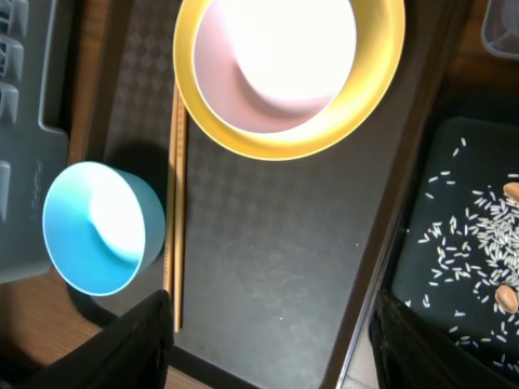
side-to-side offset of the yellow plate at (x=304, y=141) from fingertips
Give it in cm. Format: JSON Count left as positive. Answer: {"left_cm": -2.7}
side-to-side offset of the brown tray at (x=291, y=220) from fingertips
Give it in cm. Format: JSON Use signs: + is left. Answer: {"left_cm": -1.8}
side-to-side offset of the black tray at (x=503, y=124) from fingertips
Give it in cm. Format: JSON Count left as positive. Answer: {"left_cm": -16.0}
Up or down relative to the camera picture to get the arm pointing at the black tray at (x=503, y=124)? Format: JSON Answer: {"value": "up"}
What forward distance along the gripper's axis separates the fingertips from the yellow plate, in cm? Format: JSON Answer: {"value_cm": 19.1}
